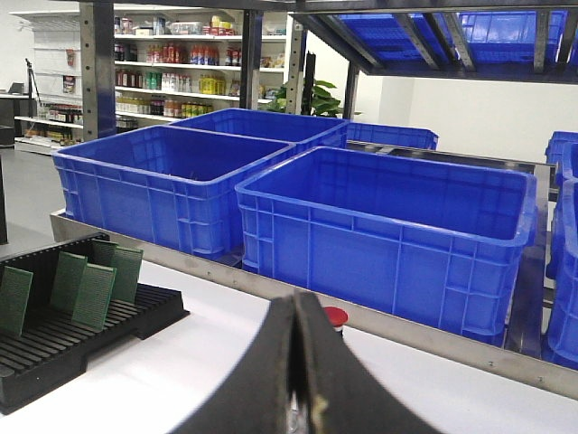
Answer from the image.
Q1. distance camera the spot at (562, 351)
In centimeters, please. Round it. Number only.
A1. 55

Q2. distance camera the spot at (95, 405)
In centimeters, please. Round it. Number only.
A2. 48

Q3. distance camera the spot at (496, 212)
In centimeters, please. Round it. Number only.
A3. 82

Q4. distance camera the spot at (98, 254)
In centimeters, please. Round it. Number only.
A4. 68

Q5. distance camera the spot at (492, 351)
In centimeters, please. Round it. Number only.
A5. 58

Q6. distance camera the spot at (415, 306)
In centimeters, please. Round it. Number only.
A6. 63

